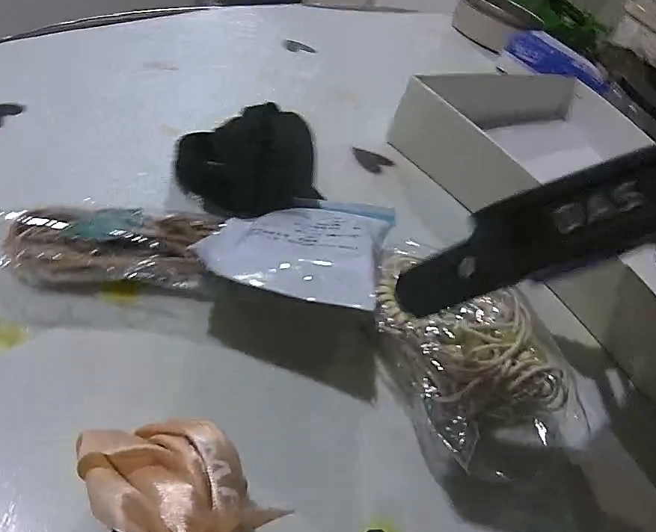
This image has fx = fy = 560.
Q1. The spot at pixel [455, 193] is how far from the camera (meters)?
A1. 0.353 m

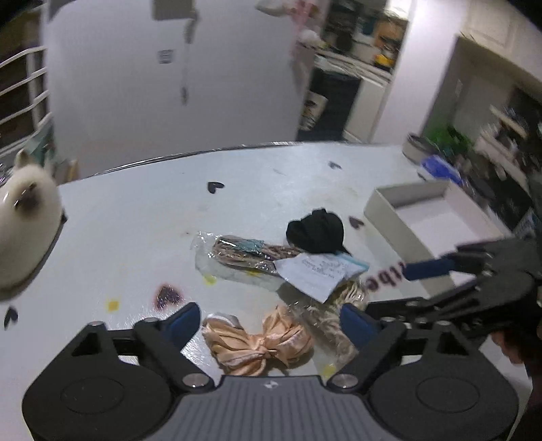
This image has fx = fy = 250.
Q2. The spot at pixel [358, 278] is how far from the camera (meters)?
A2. 0.276 m

